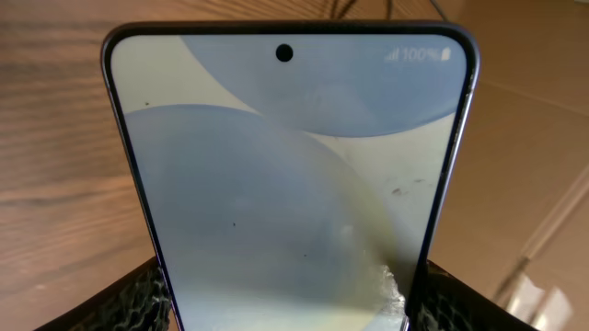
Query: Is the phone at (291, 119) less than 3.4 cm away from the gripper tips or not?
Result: no
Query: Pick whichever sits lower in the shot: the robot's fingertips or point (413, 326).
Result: point (413, 326)
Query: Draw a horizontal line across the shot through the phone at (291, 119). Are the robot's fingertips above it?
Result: no
